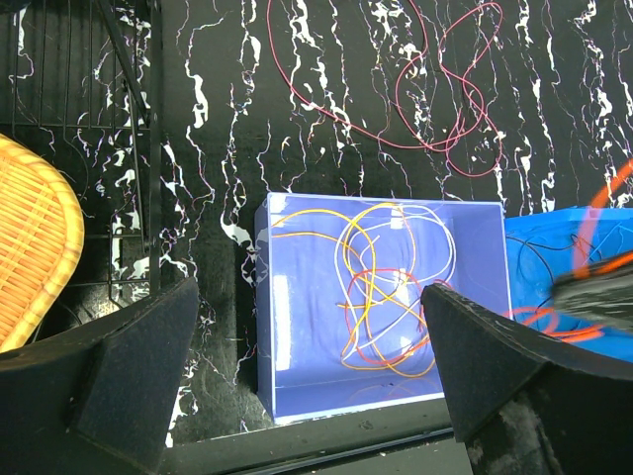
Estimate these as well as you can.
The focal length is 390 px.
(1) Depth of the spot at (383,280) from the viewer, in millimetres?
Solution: It's about 388 mm away.
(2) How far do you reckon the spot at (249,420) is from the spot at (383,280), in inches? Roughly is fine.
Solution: 7 in
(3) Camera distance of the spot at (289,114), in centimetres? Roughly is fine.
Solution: Somewhere near 39 cm.
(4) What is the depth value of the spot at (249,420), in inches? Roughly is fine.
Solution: Around 13 in.
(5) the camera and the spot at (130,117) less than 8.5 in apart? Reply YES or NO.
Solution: NO
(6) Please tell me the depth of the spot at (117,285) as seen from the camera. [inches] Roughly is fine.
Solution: 12 in or so.
